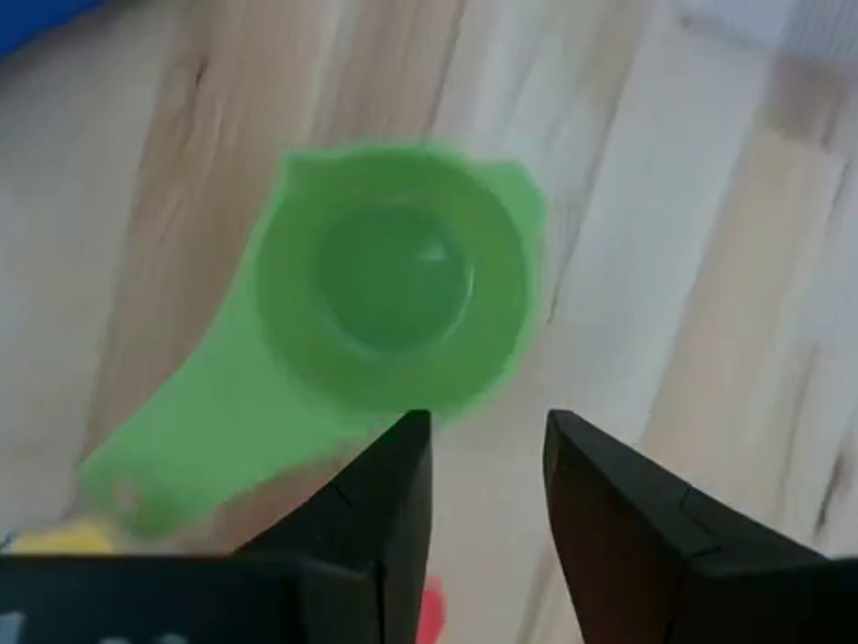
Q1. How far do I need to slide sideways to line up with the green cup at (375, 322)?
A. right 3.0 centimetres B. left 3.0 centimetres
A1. B. left 3.0 centimetres

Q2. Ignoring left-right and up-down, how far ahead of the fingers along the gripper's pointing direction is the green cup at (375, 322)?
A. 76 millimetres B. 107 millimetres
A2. A. 76 millimetres

